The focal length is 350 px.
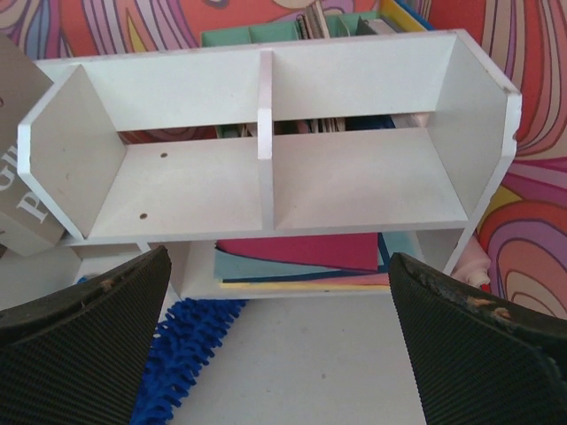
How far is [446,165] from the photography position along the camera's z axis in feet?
1.20

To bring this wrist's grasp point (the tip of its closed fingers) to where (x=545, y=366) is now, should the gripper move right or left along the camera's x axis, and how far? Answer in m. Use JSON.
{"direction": "right", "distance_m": 0.048}

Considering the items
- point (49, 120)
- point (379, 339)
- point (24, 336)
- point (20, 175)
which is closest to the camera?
point (24, 336)

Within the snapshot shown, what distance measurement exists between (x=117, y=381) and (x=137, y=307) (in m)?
0.02

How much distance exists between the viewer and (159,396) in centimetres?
36.6

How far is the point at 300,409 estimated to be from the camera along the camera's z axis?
1.489ft

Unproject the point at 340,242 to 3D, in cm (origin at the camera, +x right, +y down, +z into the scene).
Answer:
(7.4, 3.3, 44.5)

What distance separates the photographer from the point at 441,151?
377 millimetres

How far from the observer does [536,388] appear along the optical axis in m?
0.06

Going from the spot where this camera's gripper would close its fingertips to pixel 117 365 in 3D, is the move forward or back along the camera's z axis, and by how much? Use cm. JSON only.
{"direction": "back", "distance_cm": 4.6}

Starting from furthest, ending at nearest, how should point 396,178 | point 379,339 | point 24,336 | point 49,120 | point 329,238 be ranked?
point 379,339 > point 329,238 > point 396,178 > point 49,120 > point 24,336

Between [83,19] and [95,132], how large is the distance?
0.34m

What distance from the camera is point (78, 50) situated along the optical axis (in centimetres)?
60.1

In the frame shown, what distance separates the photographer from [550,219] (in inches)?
15.45

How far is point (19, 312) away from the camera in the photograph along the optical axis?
0.260 feet

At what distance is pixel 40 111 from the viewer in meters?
0.29

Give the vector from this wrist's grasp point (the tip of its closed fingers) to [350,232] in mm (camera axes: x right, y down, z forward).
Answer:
(67, -2, 188)

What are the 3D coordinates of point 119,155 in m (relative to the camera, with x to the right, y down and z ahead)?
(-0.191, -0.071, 0.409)

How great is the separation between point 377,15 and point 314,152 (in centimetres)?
37.4

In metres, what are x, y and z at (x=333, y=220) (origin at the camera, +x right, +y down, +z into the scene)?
(0.049, 0.004, 0.336)

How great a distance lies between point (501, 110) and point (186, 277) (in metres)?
0.38

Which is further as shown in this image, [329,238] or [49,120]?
[329,238]

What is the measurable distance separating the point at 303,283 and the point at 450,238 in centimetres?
17.3

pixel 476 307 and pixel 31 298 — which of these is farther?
pixel 31 298

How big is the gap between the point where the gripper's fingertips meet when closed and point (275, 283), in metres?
0.29

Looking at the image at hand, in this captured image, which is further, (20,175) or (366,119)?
(366,119)

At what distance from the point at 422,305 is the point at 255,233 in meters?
0.23
